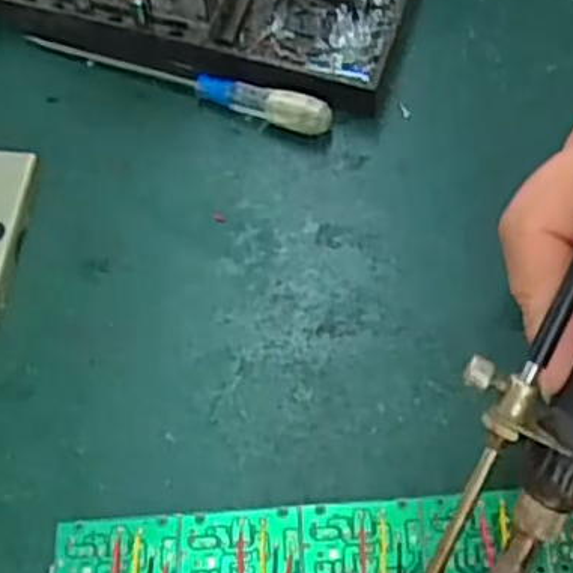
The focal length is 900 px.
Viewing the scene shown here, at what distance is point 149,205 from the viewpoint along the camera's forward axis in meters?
0.330

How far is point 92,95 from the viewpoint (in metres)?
0.354

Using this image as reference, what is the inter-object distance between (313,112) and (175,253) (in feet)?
0.240

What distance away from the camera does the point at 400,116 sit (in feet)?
1.131

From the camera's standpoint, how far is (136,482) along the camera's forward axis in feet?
0.933

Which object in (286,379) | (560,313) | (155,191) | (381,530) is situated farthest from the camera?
(155,191)

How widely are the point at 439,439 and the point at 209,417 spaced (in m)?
0.074

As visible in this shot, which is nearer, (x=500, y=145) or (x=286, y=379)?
(x=286, y=379)

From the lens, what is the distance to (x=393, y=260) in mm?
316

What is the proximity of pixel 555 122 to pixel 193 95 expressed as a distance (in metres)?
0.142

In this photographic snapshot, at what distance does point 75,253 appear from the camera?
32.0 centimetres

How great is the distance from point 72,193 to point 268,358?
98 millimetres

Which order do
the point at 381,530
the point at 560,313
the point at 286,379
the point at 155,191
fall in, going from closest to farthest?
the point at 560,313, the point at 381,530, the point at 286,379, the point at 155,191

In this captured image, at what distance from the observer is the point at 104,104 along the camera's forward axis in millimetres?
352

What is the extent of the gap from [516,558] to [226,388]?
0.113 metres

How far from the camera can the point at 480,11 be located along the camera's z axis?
36.9 centimetres

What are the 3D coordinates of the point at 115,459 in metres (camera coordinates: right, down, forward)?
(-0.054, 0.054, 0.288)

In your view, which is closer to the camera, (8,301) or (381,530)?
(381,530)

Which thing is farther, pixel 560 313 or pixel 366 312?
pixel 366 312

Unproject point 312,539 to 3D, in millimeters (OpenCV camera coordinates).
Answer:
(7, 72, 260)

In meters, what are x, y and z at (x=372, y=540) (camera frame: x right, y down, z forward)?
(0.025, 0.072, 0.259)

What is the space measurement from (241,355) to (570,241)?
0.129 m

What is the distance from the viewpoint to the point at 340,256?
0.317 m
